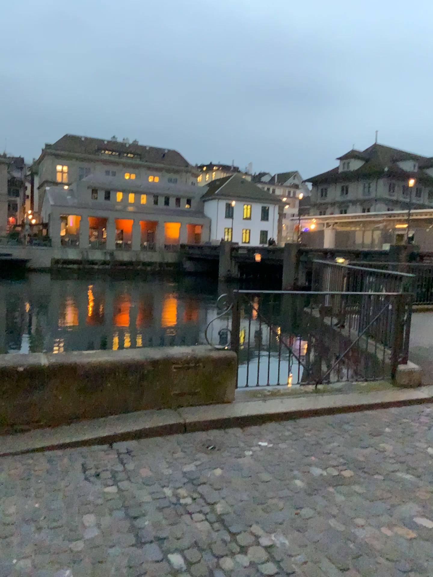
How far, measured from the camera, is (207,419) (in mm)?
4094

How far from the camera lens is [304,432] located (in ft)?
12.7

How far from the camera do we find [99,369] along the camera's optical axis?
4000mm

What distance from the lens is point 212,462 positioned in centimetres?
327

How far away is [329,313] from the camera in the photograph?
498cm

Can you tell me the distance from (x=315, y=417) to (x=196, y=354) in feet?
3.98

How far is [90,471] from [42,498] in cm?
40

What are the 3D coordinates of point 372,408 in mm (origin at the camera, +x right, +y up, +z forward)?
(1511, -1215, 4609)

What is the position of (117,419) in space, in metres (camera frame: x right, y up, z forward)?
(-0.81, -1.13, 3.92)

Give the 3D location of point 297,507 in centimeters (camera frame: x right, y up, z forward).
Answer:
(46, -126, 267)

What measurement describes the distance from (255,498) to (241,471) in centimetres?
37

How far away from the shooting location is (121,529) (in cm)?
240

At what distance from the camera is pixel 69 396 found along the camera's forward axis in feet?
12.8

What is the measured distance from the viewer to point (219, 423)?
405cm

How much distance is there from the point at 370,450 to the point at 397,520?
98 cm

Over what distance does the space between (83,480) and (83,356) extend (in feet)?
3.86

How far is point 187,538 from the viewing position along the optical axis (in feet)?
7.68
